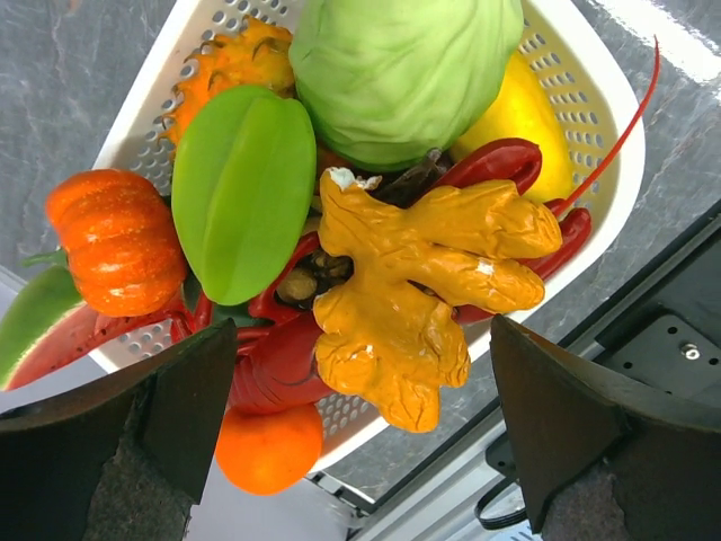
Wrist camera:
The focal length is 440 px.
What's the distance from my viewpoint to the point at 394,35 in centimeters? No need to be exact. Just the number. 15
10 centimetres — is the point at 633,73 closer than that to the camera? (yes/no) no
How far is the point at 429,337 from where the picture was taken in centimeters? No need to be exact. Just the number. 19
For the point at 649,159 and the point at 63,436, how much farther from the camera is the first in centimeters? No need to be exact. Just the number. 22
I'd like the distance from the camera to the point at 65,120. (Unit: centimeters) No need to be exact. Just the number. 35
At what distance from the camera does the point at 208,516 appear in centimeters? No need to be exact. Just the number. 44
Estimate the real-world distance between the point at 429,337 and the point at 633,73. (Unit: centimeters) No need to be exact. Just the number. 21
